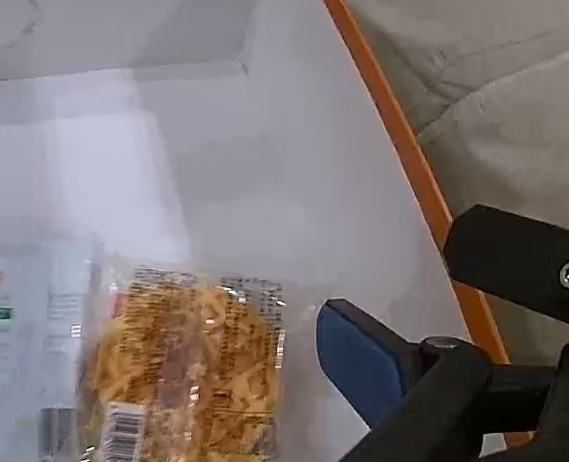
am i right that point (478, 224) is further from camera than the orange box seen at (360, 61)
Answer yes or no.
no
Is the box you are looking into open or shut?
Open
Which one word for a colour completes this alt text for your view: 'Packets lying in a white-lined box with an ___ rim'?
Orange
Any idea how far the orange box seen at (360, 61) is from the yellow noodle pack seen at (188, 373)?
Roughly 14.1 centimetres in a straight line.
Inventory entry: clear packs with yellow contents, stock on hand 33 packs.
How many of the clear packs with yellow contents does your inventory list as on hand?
The inventory lists 33 packs on hand.
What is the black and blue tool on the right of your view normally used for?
Gripping and picking up objects
